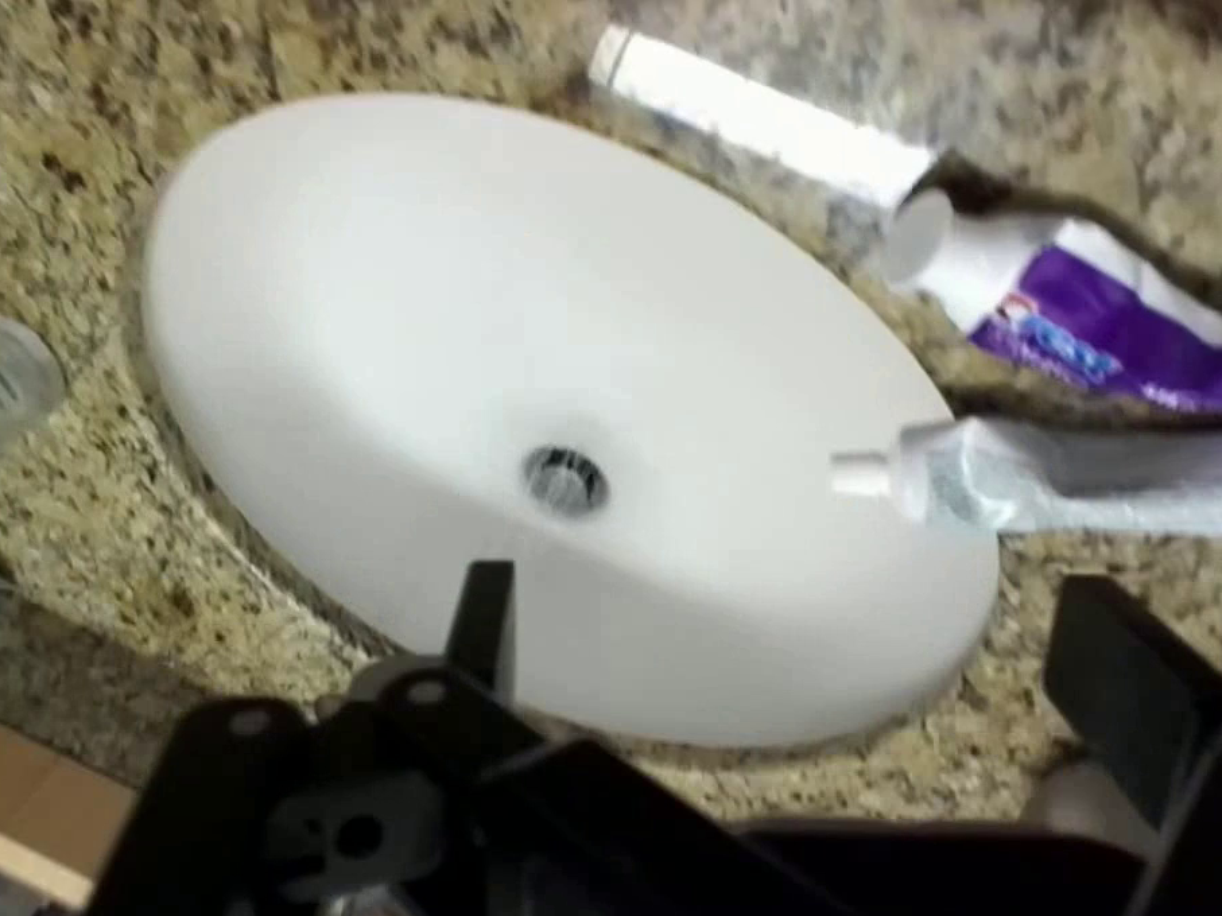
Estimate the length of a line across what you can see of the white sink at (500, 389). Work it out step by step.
True size ~ 40.2 cm
Edge pixels: (150, 218), (986, 628)
Size in the image = sqrt((986 - 150)**2 + (628 - 218)**2) = 931 px
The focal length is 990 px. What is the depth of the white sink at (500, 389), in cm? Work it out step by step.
Distance = focal length * true size / size in the image = 990 * 40.2 / 931 = 42.7 cm
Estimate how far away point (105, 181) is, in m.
0.425
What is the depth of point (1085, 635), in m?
0.150
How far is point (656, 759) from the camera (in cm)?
55.1
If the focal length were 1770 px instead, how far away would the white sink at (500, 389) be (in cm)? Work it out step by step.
Distance = focal length * true size / size in the image = 1770 * 40.2 / 931 = 76.4 cm
